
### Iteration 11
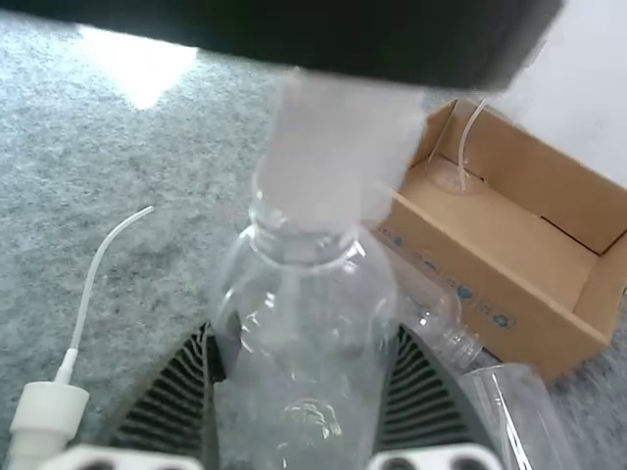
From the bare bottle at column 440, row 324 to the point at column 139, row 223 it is 17.4 cm.
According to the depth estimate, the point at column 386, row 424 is 9.3 cm from the camera.
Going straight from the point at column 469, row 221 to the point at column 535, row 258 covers 5.0 cm.

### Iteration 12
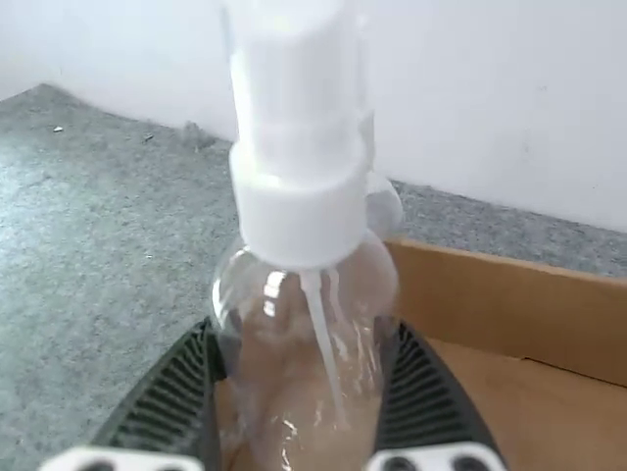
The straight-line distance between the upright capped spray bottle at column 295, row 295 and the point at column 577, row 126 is 23.6 cm.
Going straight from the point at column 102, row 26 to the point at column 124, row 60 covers 3.5 cm.
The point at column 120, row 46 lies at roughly 42.4 cm from the camera.
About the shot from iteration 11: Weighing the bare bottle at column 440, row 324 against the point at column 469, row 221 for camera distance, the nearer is the bare bottle at column 440, row 324.

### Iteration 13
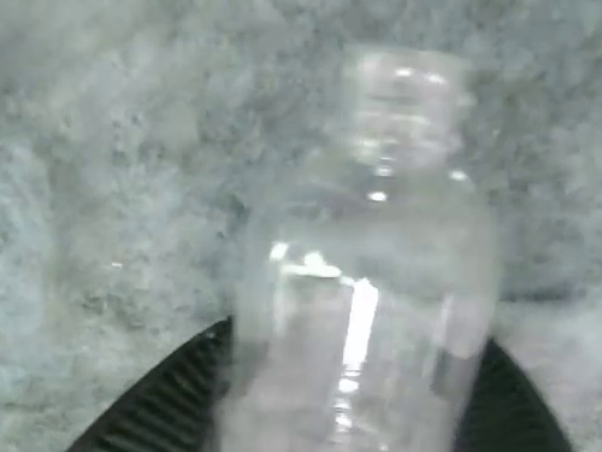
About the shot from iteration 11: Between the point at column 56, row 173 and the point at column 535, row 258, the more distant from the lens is the point at column 535, row 258.
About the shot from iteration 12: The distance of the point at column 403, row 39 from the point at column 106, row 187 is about 25.2 cm.
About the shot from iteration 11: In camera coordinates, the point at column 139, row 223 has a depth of 24.3 cm.
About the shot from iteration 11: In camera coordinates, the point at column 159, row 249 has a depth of 23.6 cm.
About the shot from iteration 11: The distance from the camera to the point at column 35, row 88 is 29.2 cm.
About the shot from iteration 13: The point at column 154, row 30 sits 10.3 cm from the camera.
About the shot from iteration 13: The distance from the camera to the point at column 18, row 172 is 11.2 cm.
